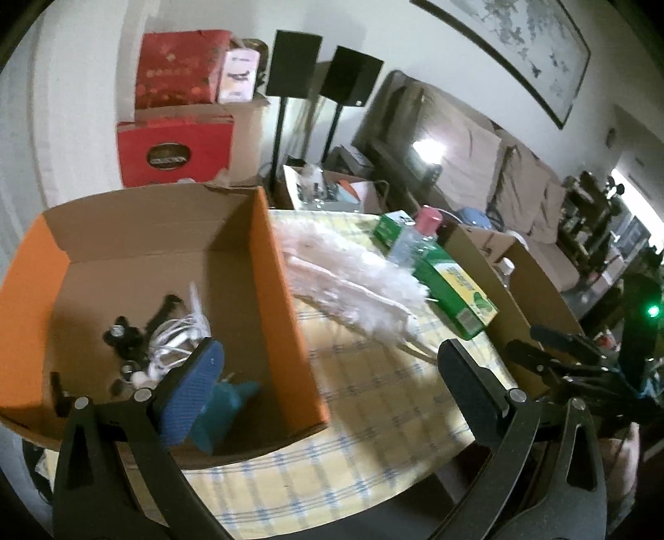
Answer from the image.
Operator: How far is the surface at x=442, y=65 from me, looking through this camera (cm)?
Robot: 87.3cm
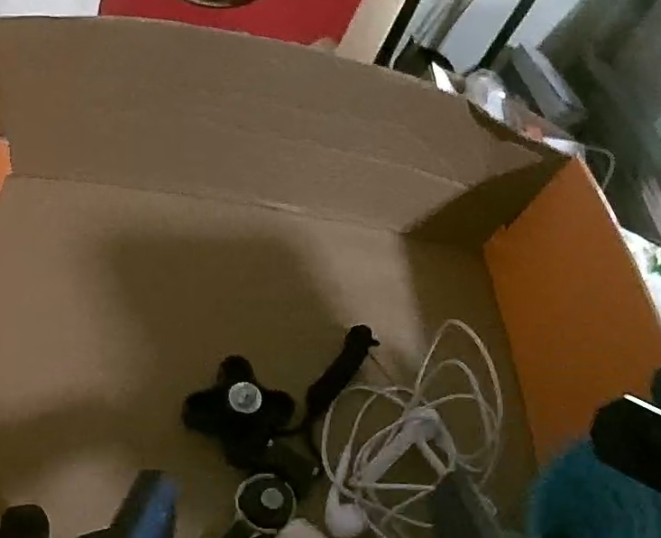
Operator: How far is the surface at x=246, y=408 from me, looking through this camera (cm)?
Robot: 20.0cm
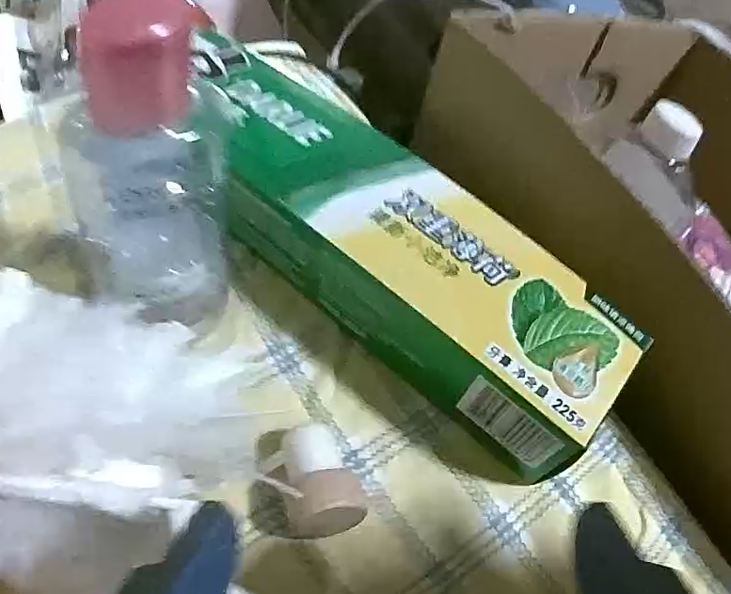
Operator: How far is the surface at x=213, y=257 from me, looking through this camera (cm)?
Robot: 18.0cm
